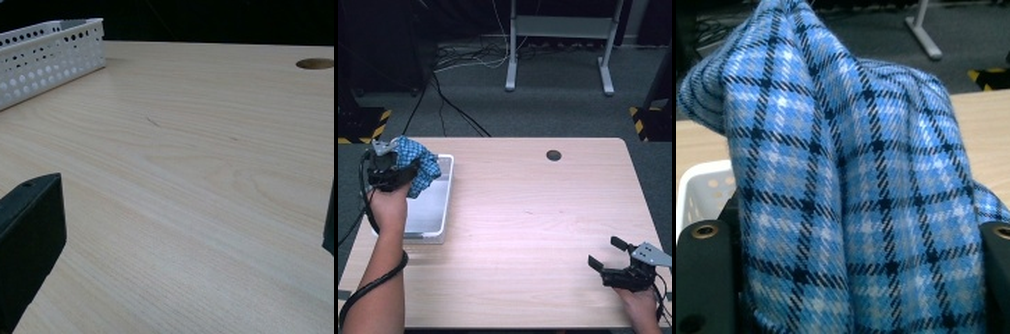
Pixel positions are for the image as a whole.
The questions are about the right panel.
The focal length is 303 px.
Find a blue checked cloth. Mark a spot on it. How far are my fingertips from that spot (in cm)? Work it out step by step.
Where the fingertips would meet: at (838, 187), depth ≈ 11.4 cm
Blue checked cloth: at (845, 181), depth ≈ 5.9 cm
Forward = object depth − fingertip depth = 5.9 − 11.4 = -5.5 cm
Right of the fingertips ≈ -0.3 cm
Down from the fingertips ≈ -0.5 cm
Total distance = √(forward² + right² + down²) = √((-5.5)² + (-0.3)² + (-0.5)²) = 5.5 cm
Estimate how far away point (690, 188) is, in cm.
23.9
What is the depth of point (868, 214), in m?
0.06
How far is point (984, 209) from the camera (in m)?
0.08
